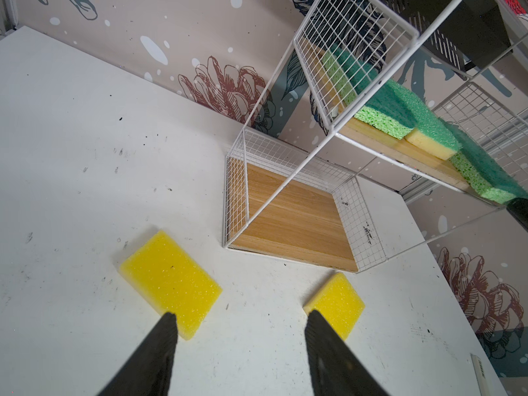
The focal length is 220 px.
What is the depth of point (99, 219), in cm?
29.8
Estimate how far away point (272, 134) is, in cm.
65.8
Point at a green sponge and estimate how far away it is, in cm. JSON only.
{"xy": [495, 186], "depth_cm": 24.4}
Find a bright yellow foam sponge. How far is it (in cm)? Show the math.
Position in the image: (176, 286)
Endpoints: (139, 249), (205, 316)
Apparent span = sqrt((205 - 139)^2 + (316 - 249)^2) = 94 px
Physical span ≈ 11.3 cm
Depth = focal length * physical span / apparent span = 220 * 11.3 / 94 = 26.4 cm
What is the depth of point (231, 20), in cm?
46.1
